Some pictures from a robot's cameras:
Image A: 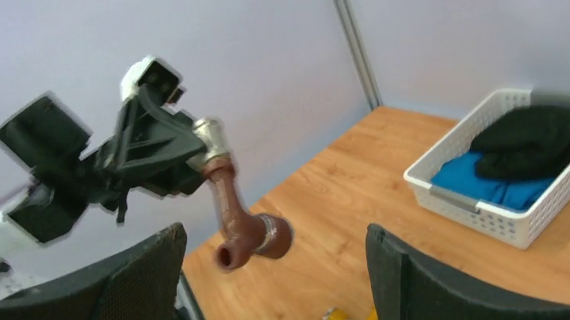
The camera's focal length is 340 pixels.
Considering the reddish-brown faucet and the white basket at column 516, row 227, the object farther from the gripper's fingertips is the white basket.
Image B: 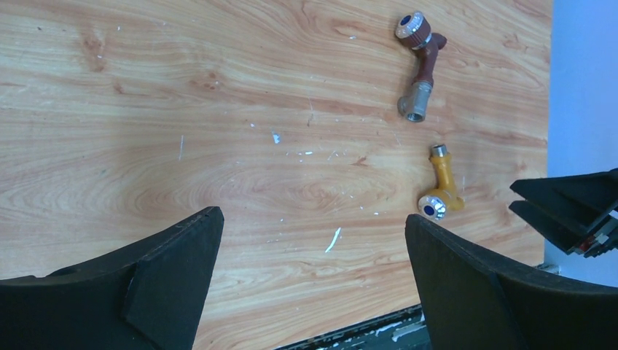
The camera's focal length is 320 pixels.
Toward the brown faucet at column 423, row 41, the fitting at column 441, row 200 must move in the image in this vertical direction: up.
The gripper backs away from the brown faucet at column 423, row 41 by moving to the left.
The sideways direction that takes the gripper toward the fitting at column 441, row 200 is right.
